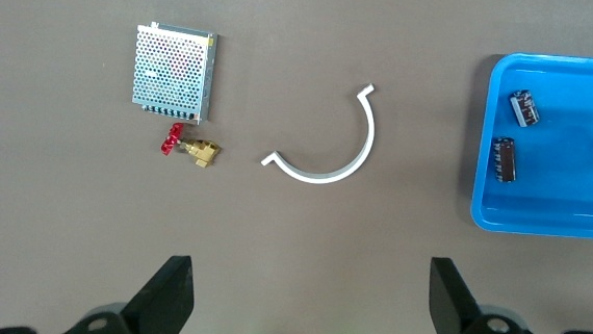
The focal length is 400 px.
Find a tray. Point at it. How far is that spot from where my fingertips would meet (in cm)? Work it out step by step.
Where the fingertips would meet: pixel (310, 279), depth ≈ 16.4 cm
Tray: pixel (560, 195), depth ≈ 61.7 cm
Forward = object depth - fingertip depth = 61.7 - 16.4 = 45.3 cm
Right of the fingertips ≈ 35.5 cm
Down from the fingertips ≈ 4.2 cm
Straight-line distance = √(forward² + right² + down²) = √(45.3² + 35.5² + 4.2²) = 57.7 cm
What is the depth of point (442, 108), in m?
0.595
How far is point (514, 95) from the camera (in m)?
0.565
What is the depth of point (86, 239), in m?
0.654
